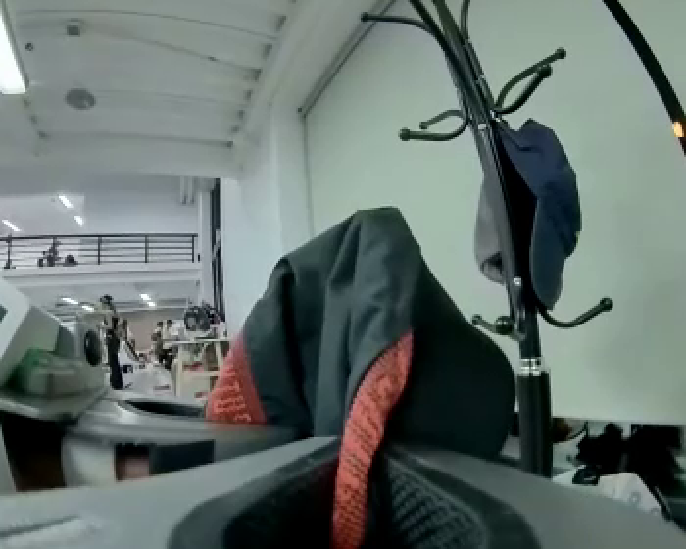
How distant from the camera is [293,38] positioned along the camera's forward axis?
1.490 metres

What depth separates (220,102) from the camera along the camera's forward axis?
7.201 feet

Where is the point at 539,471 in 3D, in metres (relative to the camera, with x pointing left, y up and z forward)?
(-0.283, -0.284, 0.323)

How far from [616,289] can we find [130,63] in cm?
275.0

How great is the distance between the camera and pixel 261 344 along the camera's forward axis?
0.446 feet

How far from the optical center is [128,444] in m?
0.086

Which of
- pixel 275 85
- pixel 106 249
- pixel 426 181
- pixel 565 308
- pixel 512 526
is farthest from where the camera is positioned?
pixel 106 249

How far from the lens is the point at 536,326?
1.173 ft

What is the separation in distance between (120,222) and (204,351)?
5.591 m

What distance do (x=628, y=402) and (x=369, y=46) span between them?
1.790 m

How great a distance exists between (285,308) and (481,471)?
0.336 ft

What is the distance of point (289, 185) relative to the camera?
186.3 cm

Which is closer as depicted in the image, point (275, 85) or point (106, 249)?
point (275, 85)

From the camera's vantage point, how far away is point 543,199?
309 mm

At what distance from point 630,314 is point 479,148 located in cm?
50.4

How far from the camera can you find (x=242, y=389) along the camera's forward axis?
5.35 inches

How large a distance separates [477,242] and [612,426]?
913mm

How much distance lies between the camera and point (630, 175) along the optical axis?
47.6cm

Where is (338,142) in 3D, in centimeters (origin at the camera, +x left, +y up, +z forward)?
(3.3, 74.4, 159.8)

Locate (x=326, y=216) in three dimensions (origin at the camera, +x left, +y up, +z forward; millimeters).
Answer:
(98, 335, 1703)

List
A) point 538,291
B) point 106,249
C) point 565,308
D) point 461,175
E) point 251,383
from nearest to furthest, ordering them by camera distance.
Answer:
1. point 251,383
2. point 538,291
3. point 565,308
4. point 461,175
5. point 106,249

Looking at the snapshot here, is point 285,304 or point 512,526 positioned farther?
point 285,304

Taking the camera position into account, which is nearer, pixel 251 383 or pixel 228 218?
pixel 251 383
